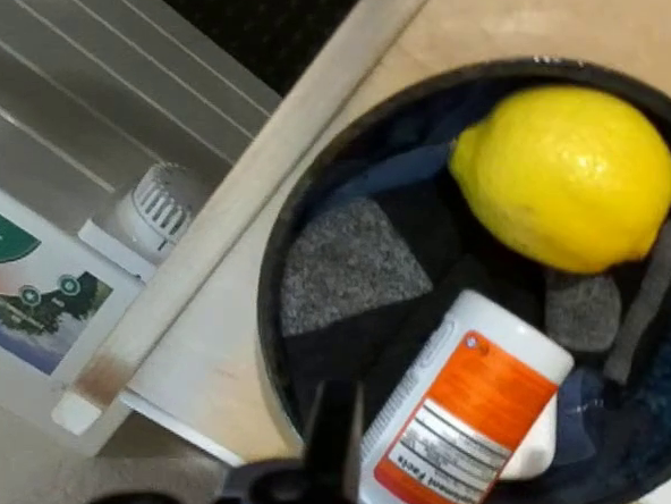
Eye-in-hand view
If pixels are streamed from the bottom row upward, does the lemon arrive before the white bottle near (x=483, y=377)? no
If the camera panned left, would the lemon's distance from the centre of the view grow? yes
